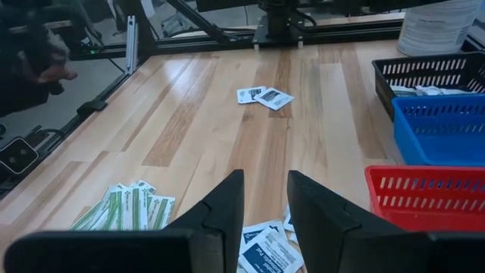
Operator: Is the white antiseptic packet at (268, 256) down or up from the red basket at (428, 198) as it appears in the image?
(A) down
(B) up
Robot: (A)
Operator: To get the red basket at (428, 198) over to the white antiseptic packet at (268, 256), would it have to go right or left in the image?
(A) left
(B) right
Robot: (A)
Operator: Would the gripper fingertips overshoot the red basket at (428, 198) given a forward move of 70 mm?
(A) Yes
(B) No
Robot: (B)
